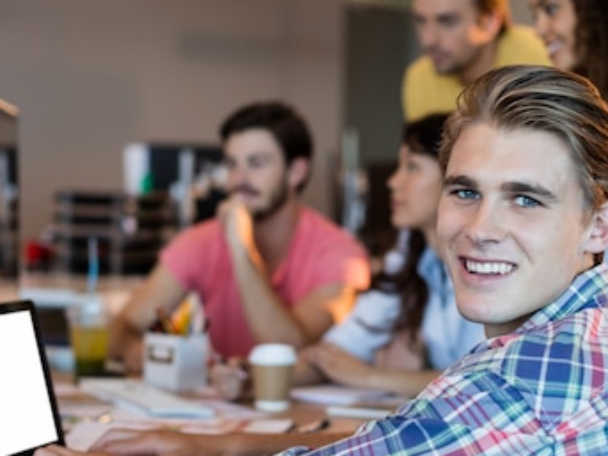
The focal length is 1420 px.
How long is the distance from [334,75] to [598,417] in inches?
326

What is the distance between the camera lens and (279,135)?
143 inches

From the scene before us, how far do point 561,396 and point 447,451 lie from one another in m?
0.12

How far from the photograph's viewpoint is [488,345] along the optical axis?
4.60 ft

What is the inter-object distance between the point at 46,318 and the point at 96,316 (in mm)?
2117

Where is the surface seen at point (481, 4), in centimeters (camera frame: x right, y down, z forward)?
(42, -53, 336)

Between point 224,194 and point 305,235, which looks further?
point 224,194

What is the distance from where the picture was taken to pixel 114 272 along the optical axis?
566 centimetres

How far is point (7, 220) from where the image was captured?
17.4ft

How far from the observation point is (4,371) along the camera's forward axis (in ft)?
6.10

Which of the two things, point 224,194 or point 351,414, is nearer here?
point 351,414

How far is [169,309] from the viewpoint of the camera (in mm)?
3577

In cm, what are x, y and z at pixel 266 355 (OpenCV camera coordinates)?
(-7, 23, 251)

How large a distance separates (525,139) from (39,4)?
643 centimetres

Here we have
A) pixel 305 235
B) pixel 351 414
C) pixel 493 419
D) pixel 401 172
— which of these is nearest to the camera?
pixel 493 419

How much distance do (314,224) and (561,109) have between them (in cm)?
218

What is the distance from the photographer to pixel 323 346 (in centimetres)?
281

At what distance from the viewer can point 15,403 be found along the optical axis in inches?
73.5

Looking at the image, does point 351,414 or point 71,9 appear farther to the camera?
point 71,9

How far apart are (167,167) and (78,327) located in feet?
11.5

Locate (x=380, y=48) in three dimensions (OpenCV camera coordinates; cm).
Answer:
(55, -129, 1030)

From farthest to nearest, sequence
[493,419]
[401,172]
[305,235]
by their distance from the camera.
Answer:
[305,235] → [401,172] → [493,419]

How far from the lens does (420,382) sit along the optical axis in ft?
8.63
